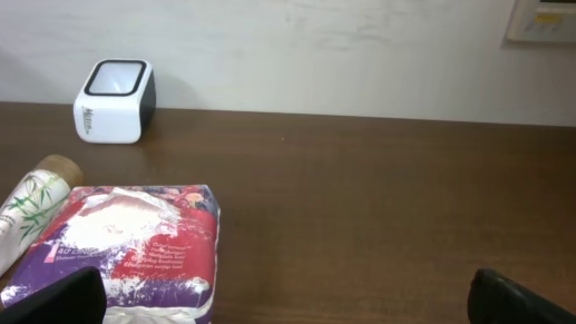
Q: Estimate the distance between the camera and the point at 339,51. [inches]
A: 22.8in
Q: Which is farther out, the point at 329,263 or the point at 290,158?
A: the point at 290,158
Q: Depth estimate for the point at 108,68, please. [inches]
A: 20.9in
